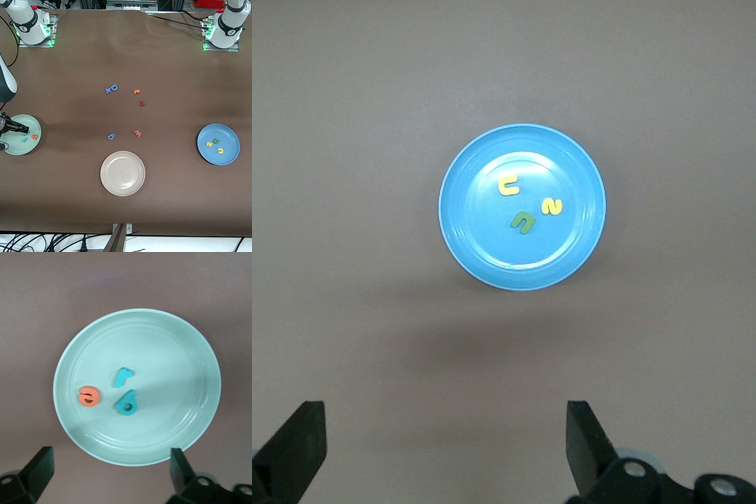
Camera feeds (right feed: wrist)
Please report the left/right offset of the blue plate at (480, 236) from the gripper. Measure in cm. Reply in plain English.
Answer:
About 1.8 cm right, I think.
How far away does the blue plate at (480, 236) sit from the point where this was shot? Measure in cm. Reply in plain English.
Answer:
Somewhere near 50.8 cm.
